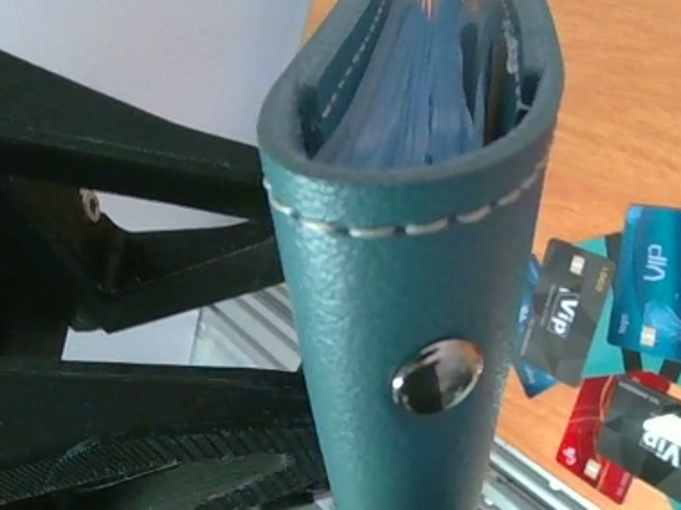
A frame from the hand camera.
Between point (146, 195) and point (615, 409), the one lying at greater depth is point (615, 409).
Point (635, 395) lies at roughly 15.9 inches from the camera.
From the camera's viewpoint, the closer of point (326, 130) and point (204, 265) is point (326, 130).
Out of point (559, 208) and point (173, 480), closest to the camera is point (173, 480).
